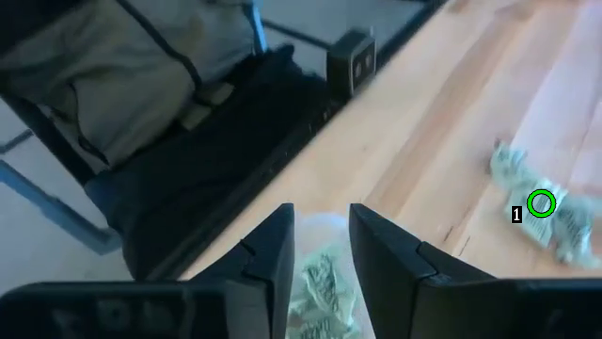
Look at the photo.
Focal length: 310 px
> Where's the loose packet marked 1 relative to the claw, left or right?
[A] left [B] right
[B]
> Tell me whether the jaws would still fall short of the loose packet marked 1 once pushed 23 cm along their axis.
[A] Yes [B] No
[B]
